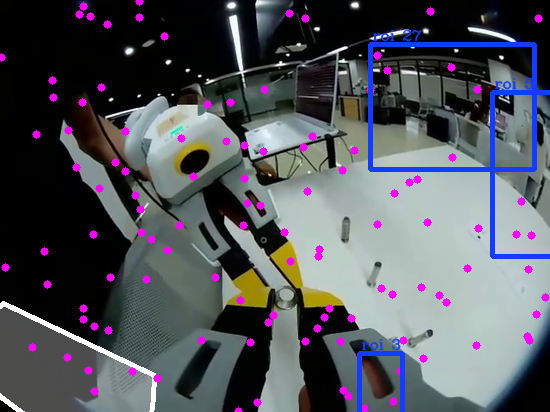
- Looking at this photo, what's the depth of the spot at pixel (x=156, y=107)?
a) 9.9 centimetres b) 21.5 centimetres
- a
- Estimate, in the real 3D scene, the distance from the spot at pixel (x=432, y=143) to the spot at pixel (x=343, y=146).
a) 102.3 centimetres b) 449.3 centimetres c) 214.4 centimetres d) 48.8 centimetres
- c
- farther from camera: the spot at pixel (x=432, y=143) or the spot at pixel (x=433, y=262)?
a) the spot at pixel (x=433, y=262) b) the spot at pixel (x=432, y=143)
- b
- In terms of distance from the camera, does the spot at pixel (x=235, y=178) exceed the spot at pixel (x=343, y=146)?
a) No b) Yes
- a
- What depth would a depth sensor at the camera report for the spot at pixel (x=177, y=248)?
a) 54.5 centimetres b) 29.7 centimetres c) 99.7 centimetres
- b
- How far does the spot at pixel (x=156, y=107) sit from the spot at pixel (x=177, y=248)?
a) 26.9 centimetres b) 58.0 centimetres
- a
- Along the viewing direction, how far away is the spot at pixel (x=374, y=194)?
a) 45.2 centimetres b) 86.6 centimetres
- a
